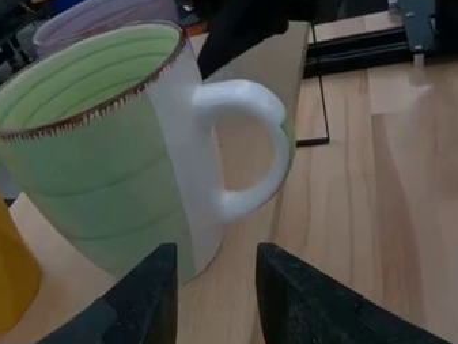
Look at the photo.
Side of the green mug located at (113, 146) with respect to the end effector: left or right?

left

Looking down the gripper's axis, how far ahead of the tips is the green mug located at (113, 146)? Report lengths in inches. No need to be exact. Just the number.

2

